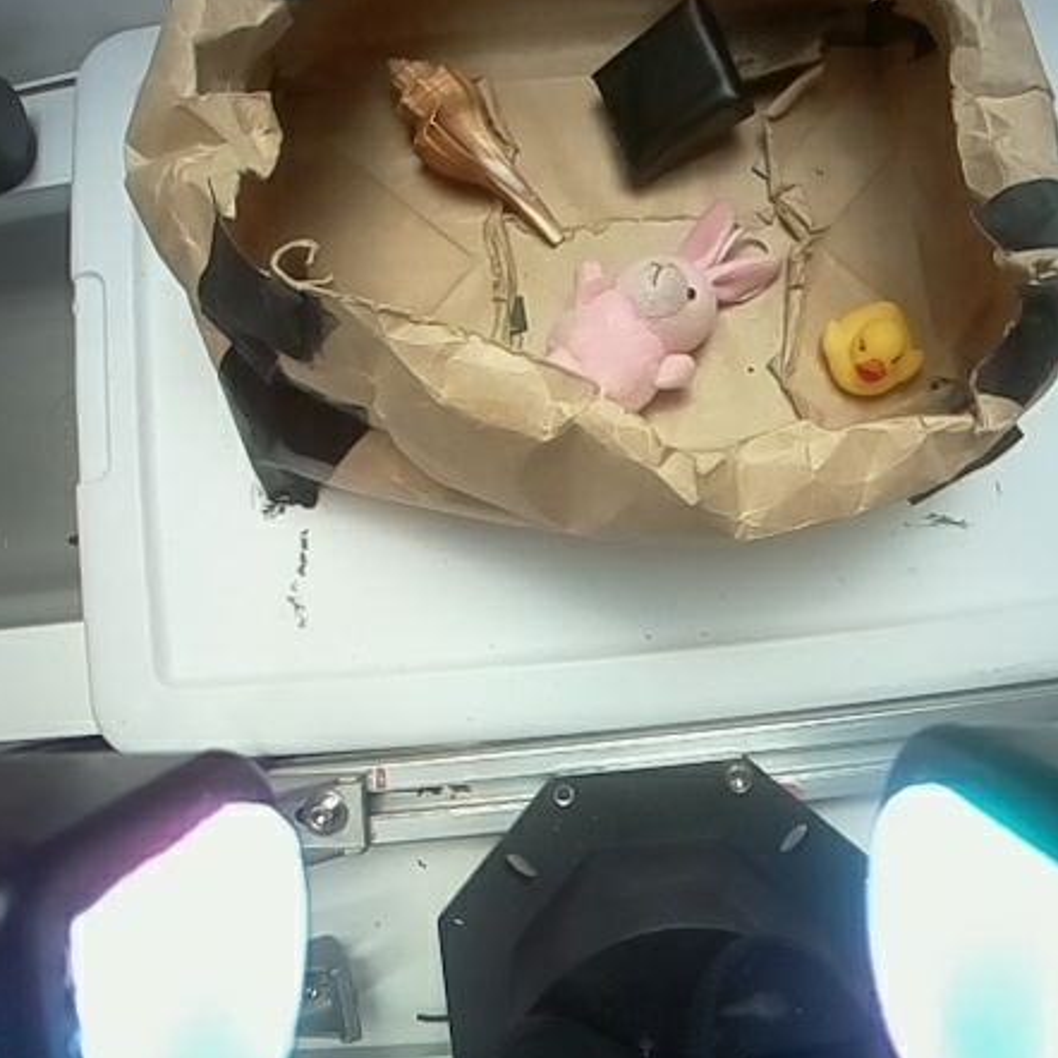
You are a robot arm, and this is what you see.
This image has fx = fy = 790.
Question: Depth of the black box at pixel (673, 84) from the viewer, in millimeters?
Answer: 275 millimeters

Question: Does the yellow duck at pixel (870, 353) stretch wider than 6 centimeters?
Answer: no

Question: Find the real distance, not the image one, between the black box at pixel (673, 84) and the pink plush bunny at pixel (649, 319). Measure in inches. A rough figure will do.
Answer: 3 inches

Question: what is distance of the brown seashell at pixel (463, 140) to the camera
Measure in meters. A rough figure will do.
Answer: 0.29 meters

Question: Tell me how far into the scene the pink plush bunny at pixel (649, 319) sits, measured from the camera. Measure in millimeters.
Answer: 271 millimeters

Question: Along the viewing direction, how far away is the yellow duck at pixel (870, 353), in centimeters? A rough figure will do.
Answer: 28 centimeters

